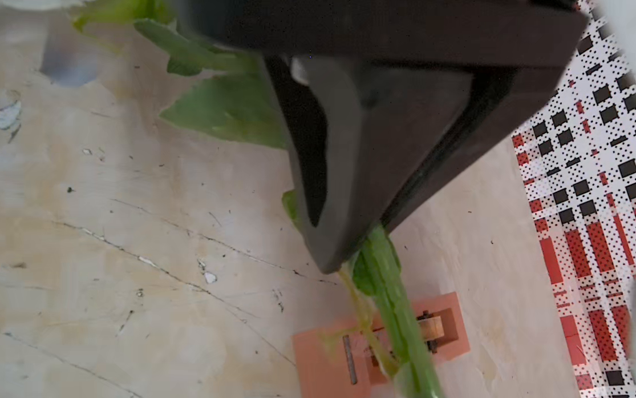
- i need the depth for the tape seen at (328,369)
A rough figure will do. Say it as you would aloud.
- twenty-three centimetres
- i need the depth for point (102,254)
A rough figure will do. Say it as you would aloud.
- twenty-three centimetres
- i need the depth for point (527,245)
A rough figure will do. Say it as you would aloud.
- forty-nine centimetres
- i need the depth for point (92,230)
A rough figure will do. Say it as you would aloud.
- twenty-four centimetres
